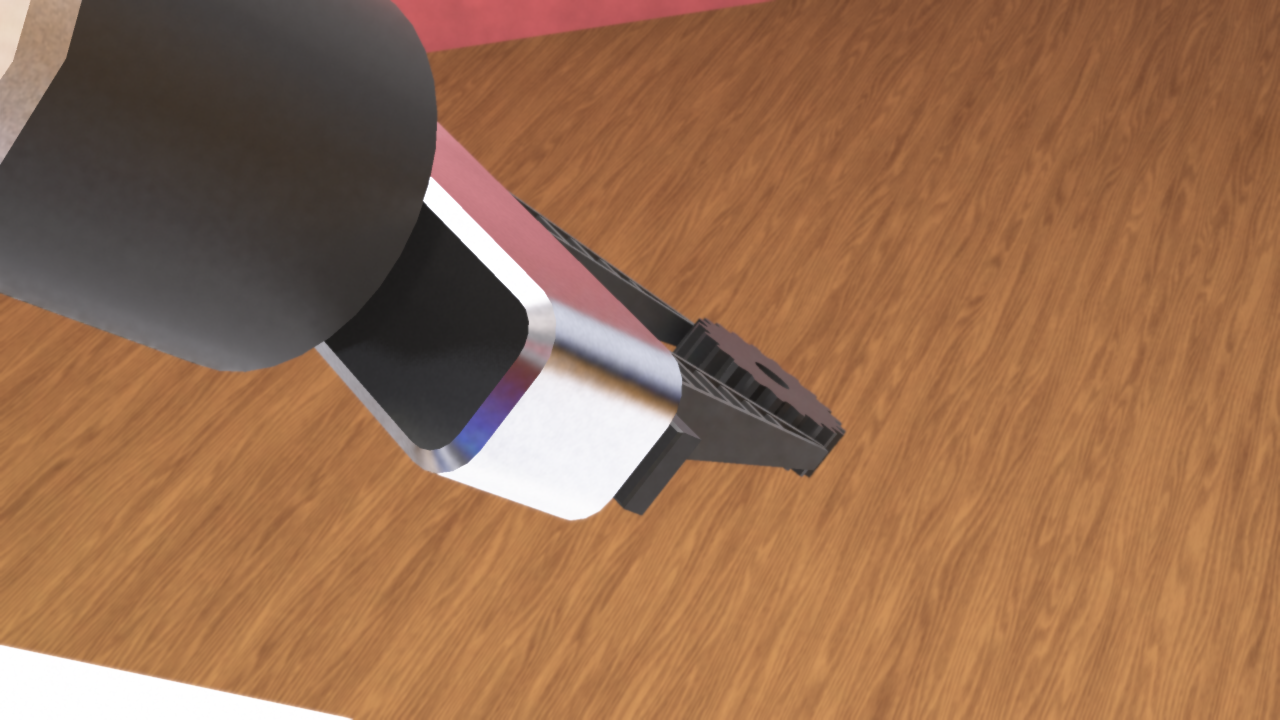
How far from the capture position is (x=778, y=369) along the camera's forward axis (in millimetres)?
486

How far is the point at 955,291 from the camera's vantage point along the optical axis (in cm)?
286.4

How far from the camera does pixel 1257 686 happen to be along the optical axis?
7.146 feet

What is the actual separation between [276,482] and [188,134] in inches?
87.14

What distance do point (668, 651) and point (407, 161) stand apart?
1912 mm

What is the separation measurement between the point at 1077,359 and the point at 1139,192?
466 mm

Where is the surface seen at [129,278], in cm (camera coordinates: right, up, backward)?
(-6.7, 1.1, -32.2)

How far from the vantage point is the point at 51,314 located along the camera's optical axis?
111.33 inches

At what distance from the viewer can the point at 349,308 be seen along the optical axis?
0.346 meters

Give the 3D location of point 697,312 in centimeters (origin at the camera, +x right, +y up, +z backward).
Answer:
(6.6, 5.5, -282.2)

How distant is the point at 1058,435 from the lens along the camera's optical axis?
8.430 ft

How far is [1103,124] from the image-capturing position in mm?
3298

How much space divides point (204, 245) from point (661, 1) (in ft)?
11.073

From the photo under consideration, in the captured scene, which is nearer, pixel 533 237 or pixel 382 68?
pixel 382 68

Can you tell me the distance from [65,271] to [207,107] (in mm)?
29

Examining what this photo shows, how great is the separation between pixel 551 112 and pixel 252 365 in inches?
118.64

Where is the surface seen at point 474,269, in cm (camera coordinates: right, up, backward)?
(-2.3, 1.3, -34.1)

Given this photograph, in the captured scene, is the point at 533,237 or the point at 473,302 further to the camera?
the point at 533,237

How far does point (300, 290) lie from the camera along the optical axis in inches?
13.31

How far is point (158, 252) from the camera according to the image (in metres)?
0.319
